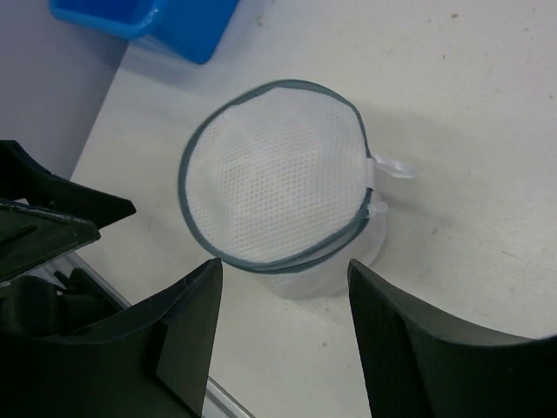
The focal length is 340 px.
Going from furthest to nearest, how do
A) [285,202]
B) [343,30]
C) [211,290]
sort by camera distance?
[343,30], [285,202], [211,290]

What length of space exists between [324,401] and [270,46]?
1.475 ft

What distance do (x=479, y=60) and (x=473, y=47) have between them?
17 mm

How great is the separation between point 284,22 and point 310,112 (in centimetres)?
28.2

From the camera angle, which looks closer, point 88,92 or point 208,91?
point 208,91

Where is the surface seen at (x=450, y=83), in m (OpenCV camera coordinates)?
(0.169, -0.135, 0.349)

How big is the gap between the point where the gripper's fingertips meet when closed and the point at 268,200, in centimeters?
10.6

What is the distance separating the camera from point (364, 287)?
0.386 feet

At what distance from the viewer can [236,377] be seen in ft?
1.32

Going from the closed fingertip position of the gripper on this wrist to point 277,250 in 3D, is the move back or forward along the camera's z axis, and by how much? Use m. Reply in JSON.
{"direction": "forward", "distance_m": 0.096}

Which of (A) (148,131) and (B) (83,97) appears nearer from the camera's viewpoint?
(A) (148,131)

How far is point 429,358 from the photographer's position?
64 millimetres

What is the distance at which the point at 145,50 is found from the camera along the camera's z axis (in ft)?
2.03

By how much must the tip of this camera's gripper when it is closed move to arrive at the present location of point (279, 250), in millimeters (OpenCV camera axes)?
(-3, 8, 95)

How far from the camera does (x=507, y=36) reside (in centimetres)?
33.2

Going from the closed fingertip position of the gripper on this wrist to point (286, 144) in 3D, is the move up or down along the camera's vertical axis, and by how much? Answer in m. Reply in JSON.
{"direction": "up", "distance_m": 0.071}

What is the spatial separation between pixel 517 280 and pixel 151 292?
0.45 meters

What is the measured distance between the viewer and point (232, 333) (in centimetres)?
41.7

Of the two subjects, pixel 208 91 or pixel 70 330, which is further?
pixel 208 91

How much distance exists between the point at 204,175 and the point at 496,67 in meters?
0.30

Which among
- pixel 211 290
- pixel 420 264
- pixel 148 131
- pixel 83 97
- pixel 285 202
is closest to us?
pixel 211 290

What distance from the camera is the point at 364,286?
0.12 metres

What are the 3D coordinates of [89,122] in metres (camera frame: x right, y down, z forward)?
(-0.394, -0.185, 0.681)

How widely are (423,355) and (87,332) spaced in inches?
2.76

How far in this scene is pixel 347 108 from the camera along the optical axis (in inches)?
10.35

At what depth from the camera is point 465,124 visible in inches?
13.17

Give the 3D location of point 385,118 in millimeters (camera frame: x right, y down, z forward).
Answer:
(109, -105, 375)
